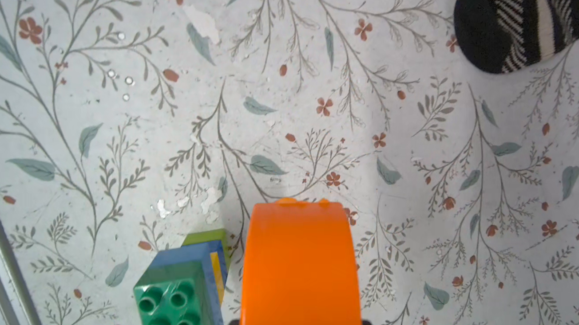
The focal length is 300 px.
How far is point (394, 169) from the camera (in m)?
0.263
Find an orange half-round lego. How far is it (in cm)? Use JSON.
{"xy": [301, 320], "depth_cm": 7.5}
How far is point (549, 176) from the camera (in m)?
0.281
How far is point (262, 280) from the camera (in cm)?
7.8
